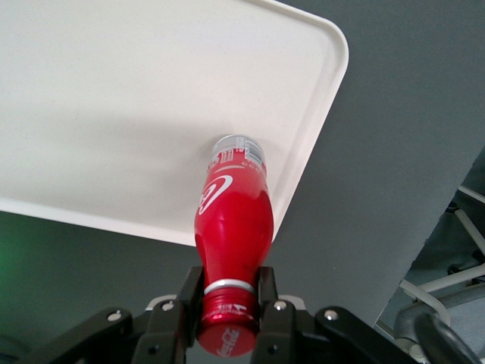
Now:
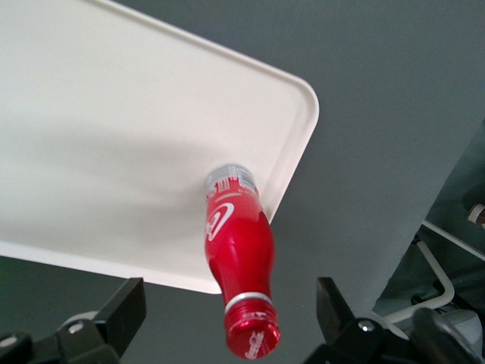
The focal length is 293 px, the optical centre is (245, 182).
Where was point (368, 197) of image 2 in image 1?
[404, 152]
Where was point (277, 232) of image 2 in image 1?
[306, 192]
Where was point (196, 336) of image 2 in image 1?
hidden
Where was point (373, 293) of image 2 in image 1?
[408, 255]
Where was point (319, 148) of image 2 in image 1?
[349, 99]
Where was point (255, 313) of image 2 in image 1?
moved
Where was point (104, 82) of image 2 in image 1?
[123, 38]
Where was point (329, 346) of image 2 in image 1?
on the gripper
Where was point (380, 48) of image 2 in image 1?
out of view
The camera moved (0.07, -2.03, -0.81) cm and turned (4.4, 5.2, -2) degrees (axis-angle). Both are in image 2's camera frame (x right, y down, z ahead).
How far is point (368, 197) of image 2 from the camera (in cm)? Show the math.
In image 1: (404, 152)
Lens distortion: small
With the camera's turn undone = (404, 152) rotated by (-4.4, -5.2, 2) degrees = (371, 180)
Shift in y = 180 − 197 = -17 px
Pixels from centre = 180 − 182 = -2 px
Depth = (focal length × move down − pixels from centre × move ahead) / shift = (293 × (-2.03) − (-2) × (-0.81)) / (-17) = (-594.79 − 1.62) / (-17) = -596.41 / (-17) = 35.1 cm
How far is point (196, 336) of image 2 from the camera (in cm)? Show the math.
In image 1: hidden, so can't triangulate
Depth by eye ≈ 39.8 cm
